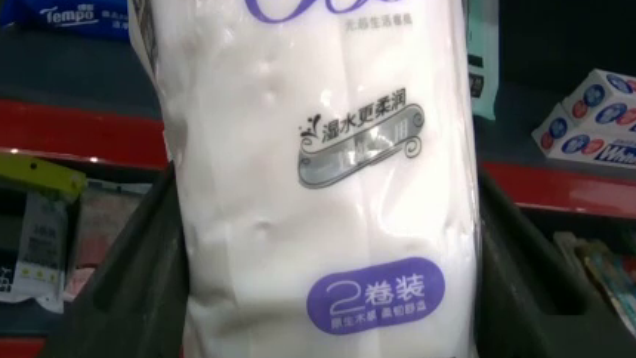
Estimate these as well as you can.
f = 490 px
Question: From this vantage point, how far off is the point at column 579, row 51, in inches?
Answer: 26.3 inches

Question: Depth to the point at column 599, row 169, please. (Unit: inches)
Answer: 20.7 inches

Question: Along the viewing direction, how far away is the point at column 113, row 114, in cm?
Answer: 34.5 centimetres

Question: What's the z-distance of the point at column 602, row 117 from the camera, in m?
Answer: 0.469 metres

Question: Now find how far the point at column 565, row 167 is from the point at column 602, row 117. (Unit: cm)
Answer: 6.1 centimetres

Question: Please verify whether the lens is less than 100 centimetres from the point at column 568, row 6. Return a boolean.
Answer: True

